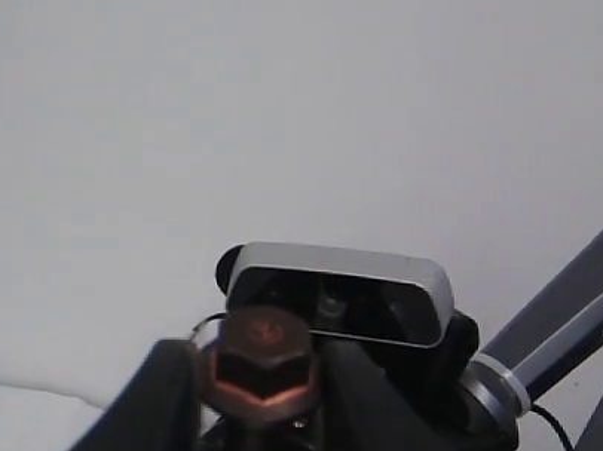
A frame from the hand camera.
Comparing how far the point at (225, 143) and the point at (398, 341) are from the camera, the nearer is the point at (398, 341).
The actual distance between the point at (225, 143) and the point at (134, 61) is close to 4.2 inches.
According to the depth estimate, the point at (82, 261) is 27.8 inches from the camera.
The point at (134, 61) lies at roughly 24.4 inches from the camera.
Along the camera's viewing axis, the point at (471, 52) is 24.2 inches out.
